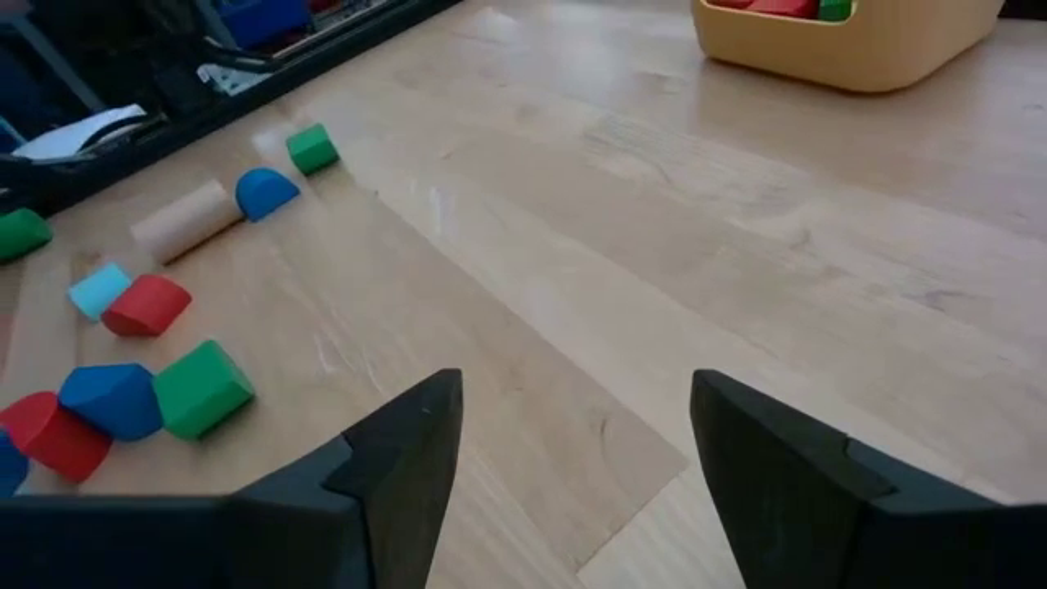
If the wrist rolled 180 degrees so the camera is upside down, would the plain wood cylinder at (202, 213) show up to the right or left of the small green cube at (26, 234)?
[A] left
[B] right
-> [A] left
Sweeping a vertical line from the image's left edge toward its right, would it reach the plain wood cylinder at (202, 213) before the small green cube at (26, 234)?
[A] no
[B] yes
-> [A] no
